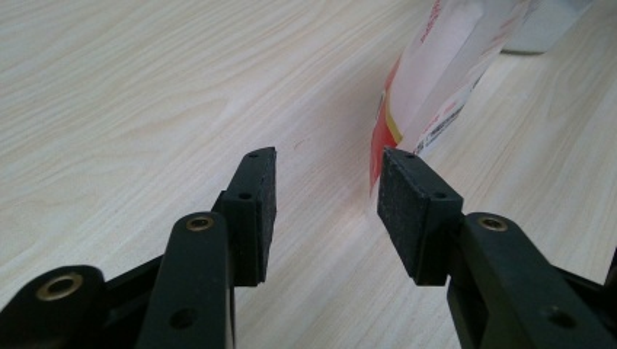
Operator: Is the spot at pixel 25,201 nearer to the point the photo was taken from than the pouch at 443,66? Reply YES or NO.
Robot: NO
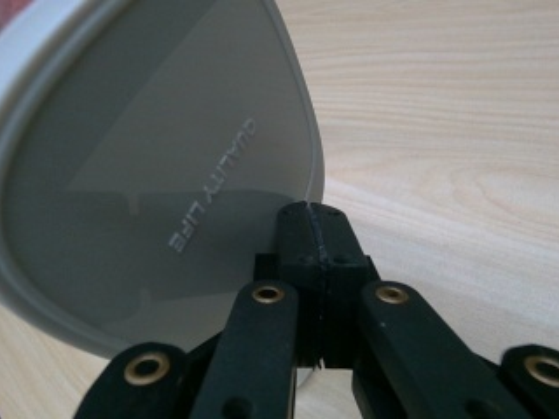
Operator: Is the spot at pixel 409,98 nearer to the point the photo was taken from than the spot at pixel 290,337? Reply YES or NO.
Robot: NO
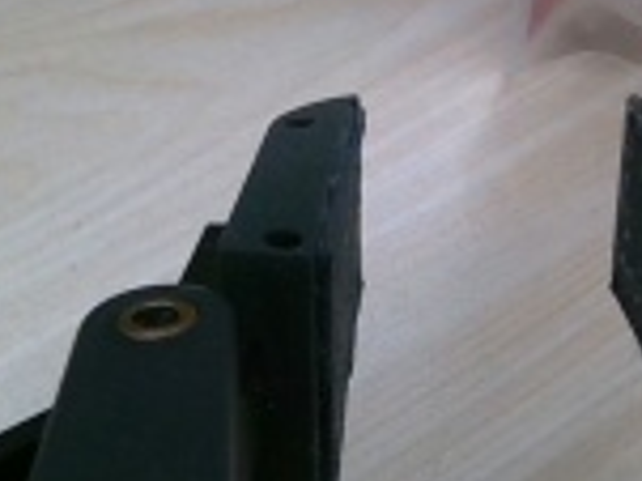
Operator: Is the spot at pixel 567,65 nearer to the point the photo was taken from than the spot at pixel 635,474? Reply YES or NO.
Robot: NO
